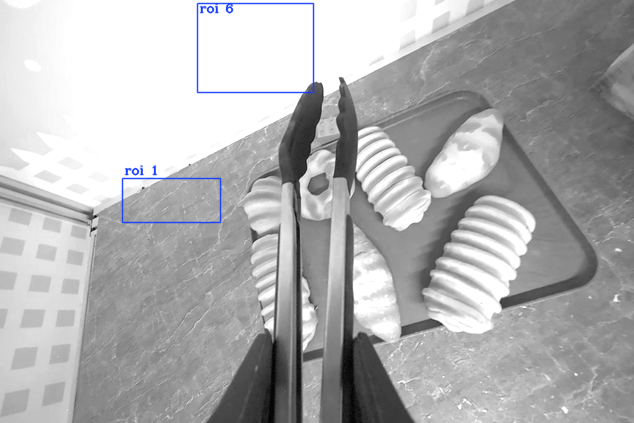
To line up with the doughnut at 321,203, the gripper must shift right.
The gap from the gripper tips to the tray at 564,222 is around 33.4 cm.
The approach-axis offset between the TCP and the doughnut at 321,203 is 24.7 cm.
